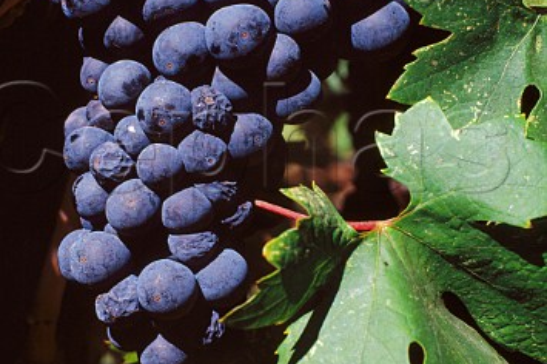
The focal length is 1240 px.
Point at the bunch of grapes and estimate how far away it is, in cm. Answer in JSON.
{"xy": [199, 85], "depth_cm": 34.6}
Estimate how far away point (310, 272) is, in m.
0.338
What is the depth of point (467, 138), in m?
0.345
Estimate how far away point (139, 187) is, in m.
0.340
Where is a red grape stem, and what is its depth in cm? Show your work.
Position in the image: (302, 216)
Edges: (256, 205), (389, 222)
Apparent size = √((389 - 256)² + (222 - 205)²) = 134 px
True size ≈ 3.9 cm
Depth = focal length × true size / apparent size = 1240 × 3.9 / 134 = 36.1 cm
